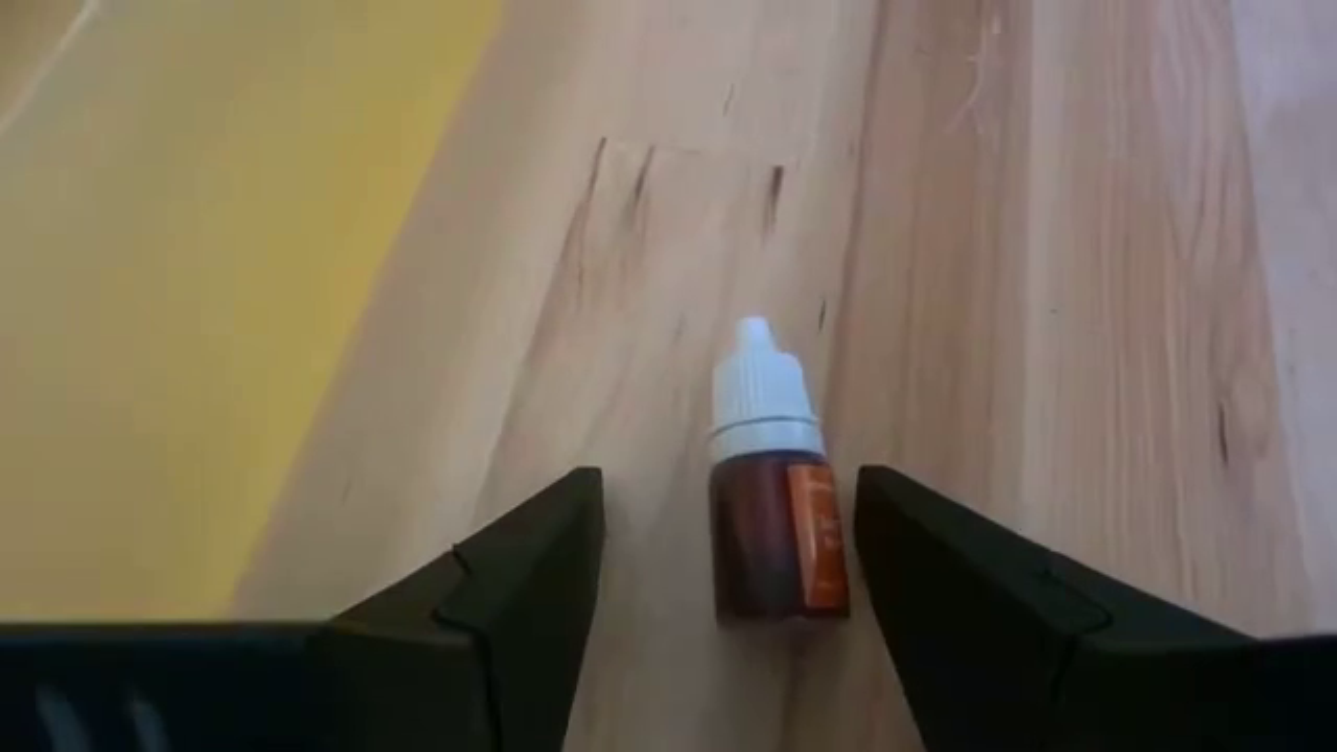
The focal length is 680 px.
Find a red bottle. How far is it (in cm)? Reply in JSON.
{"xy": [778, 544], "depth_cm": 9.7}
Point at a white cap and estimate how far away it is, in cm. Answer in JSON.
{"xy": [763, 408], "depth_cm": 11.1}
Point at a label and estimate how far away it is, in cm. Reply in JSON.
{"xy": [815, 508], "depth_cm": 9.9}
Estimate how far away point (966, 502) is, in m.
0.11
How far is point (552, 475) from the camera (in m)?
0.11
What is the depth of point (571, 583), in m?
0.09
